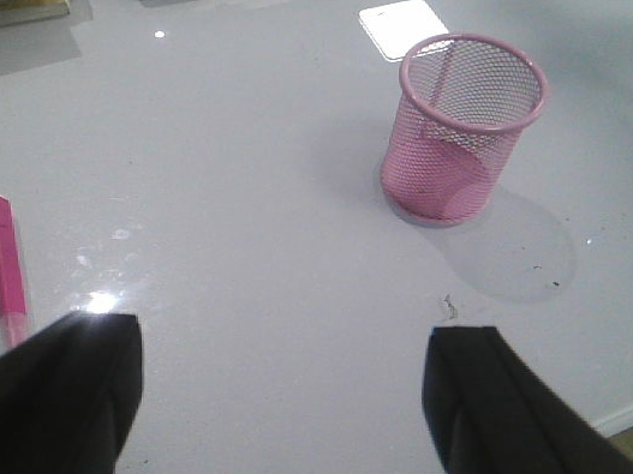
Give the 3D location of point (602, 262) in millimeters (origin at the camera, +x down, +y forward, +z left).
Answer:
(17, 408, -192)

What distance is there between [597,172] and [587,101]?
8.0cm

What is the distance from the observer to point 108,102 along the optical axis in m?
0.463

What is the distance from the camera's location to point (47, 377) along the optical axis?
3.48 inches

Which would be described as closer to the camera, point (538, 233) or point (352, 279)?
point (352, 279)

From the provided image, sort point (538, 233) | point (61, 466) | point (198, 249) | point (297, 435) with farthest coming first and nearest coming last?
point (538, 233), point (198, 249), point (297, 435), point (61, 466)

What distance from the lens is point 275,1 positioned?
1.819 feet

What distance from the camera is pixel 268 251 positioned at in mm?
393

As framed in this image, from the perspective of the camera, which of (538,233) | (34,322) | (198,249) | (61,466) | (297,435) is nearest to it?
(61,466)

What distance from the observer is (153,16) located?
0.530m

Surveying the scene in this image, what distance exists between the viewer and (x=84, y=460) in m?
0.078

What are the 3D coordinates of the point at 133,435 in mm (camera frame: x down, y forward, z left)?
(107, 319, 99)

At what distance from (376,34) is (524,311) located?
28.8cm

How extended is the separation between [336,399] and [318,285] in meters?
0.075

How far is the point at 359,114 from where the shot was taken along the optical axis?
475 mm

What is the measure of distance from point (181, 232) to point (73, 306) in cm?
8.3

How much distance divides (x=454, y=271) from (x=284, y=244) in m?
0.115

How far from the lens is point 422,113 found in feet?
1.132

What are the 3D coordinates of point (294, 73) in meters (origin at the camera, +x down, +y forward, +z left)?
(-0.139, 0.498, 0.018)

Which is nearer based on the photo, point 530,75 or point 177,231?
point 530,75

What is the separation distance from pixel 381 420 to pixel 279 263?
4.64 inches

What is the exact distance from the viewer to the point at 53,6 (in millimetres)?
510

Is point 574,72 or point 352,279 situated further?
point 574,72
